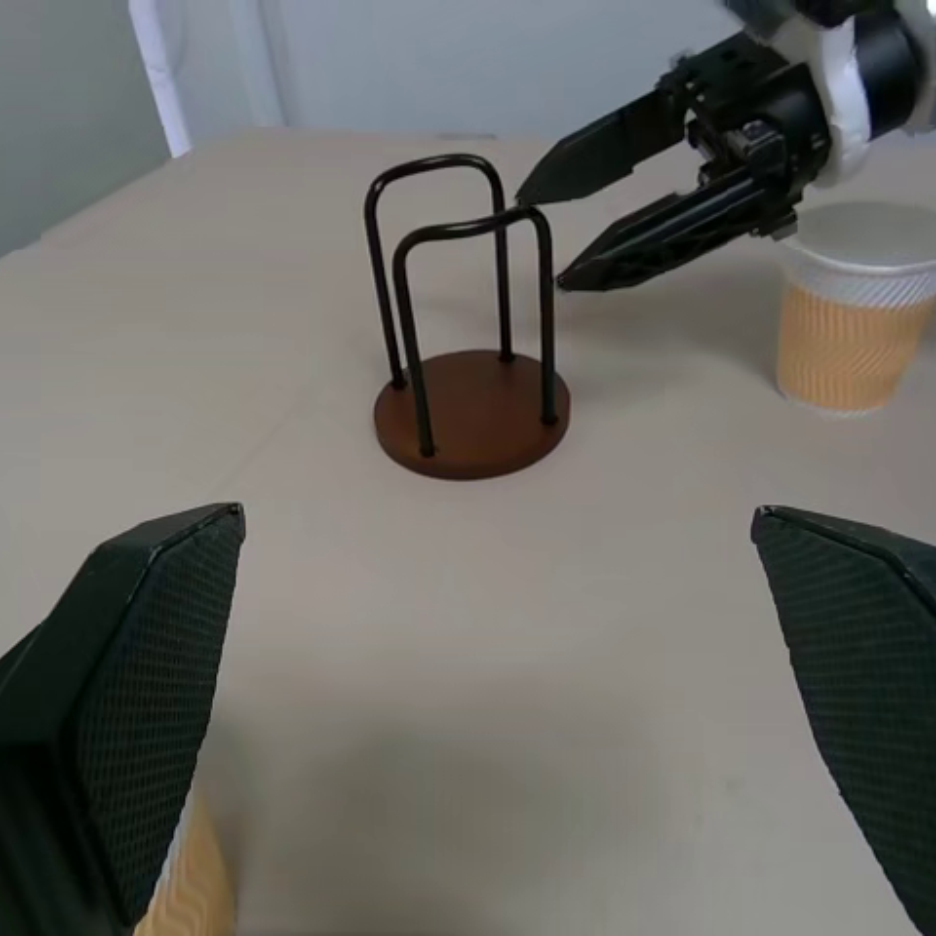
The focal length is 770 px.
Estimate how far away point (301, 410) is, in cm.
44.0
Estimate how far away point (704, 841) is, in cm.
23.7
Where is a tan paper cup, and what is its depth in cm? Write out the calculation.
Pixel: (868, 264)
Opposite edges: (786, 271), (924, 332)
Size in pixels = √((924 - 786)² + (332 - 271)²) = 151 px
Physical size ≈ 6.6 cm
Distance from the camera = focal length × physical size / size in pixels = 770 × 6.6 / 151 = 33.7 cm
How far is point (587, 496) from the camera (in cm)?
35.7
